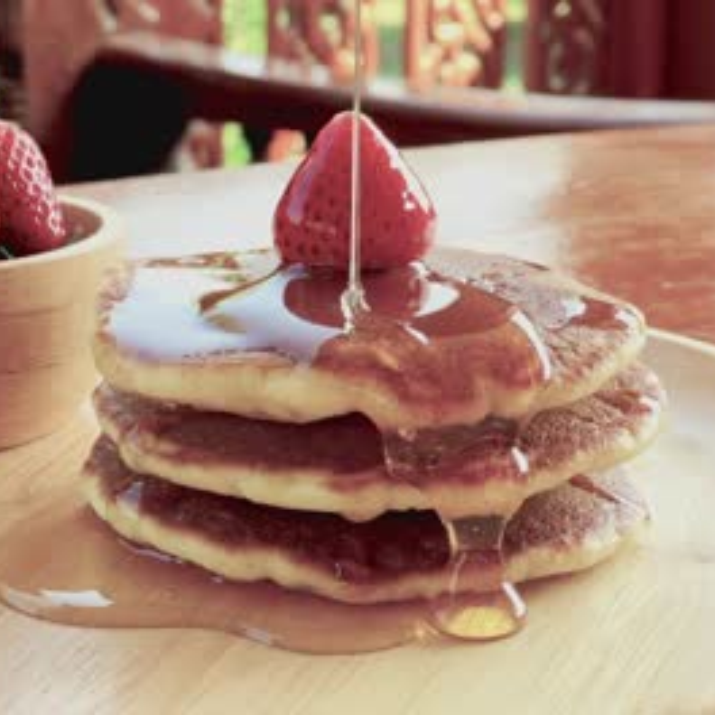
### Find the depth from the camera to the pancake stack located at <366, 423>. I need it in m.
The camera is 0.504 meters from the pancake stack located at <366, 423>.

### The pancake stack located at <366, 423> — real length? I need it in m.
About 0.110 meters.

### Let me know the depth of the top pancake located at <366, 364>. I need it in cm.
48.8 centimeters, roughly.

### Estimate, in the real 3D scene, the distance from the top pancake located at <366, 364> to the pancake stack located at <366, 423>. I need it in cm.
Approximately 1.9 centimeters.

